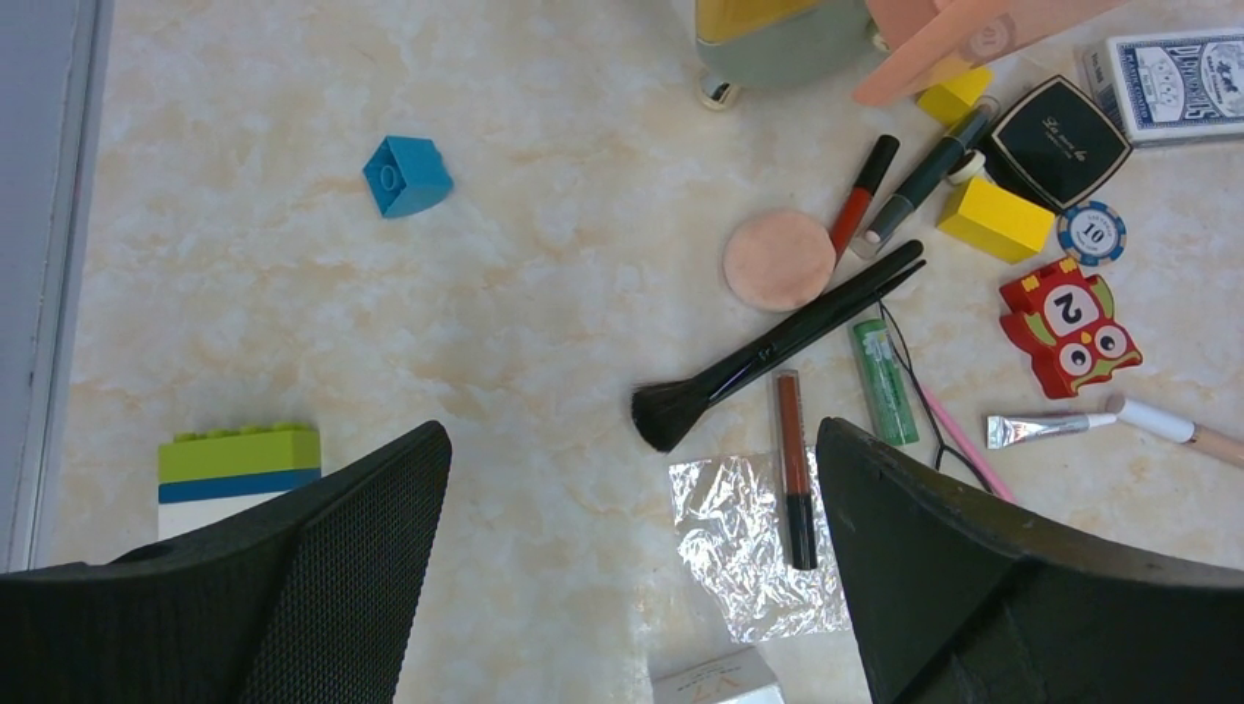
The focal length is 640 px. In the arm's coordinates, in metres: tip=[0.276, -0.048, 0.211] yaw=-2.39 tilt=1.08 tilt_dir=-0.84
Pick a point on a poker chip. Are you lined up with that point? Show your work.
Poker chip: at (1090, 223)
Spot straight below the gripper: (619, 463)
Gap right in the image ≈ 0.274 m
Gap up in the image ≈ 0.139 m
Image right, in the arm's axes = (cos(yaw), sin(yaw)) = (cos(-2.39), sin(-2.39)) = (-0.731, -0.683)
Image up, in the arm's axes = (-sin(yaw), cos(yaw)) = (0.683, -0.731)
Move = gap right · image right + gap up · image up = 0.274 · (-0.731, -0.683) + 0.139 · (0.683, -0.731) = (-0.105, -0.289) m
New position = tip + move = (0.276, -0.048) + (-0.105, -0.289) = (0.171, -0.337) m
Distance to move = √((-0.105)² + (-0.289)²) = 0.307 m
Lined up (within 0.02 m)? 0.307 ≥ 0.02, so no
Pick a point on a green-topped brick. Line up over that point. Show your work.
Green-topped brick: at (248, 451)
Spot straight below the gripper: (619, 463)
Gap right in the image ≈ -0.180 m
Gap up in the image ≈ 0.004 m
Image right, in the arm's axes = (cos(yaw), sin(yaw)) = (cos(-2.39), sin(-2.39)) = (-0.731, -0.683)
Image up, in the arm's axes = (-sin(yaw), cos(yaw)) = (0.683, -0.731)
Move = gap right · image right + gap up · image up = -0.180 · (-0.731, -0.683) + 0.004 · (0.683, -0.731) = (0.134, 0.120) m
New position = tip + move = (0.276, -0.048) + (0.134, 0.120) = (0.410, 0.072) m
Distance to move = √(0.134² + 0.120²) = 0.180 m
Lined up before moving (within 0.02 m)? 0.180 ≥ 0.02, so no
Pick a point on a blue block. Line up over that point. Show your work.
Blue block: at (408, 176)
Spot straight below the gripper: (619, 463)
Gap right in the image ≈ -0.112 m
Gap up in the image ≈ 0.144 m
Image right, in the arm's axes = (cos(yaw), sin(yaw)) = (cos(-2.39), sin(-2.39)) = (-0.731, -0.683)
Image up, in the arm's axes = (-sin(yaw), cos(yaw)) = (0.683, -0.731)
Move = gap right · image right + gap up · image up = -0.112 · (-0.731, -0.683) + 0.144 · (0.683, -0.731) = (0.180, -0.029) m
New position = tip + move = (0.276, -0.048) + (0.180, -0.029) = (0.456, -0.077) m
Distance to move = √(0.180² + (-0.029)²) = 0.182 m
Lined up before moving (within 0.02 m)? 0.182 ≥ 0.02, so no
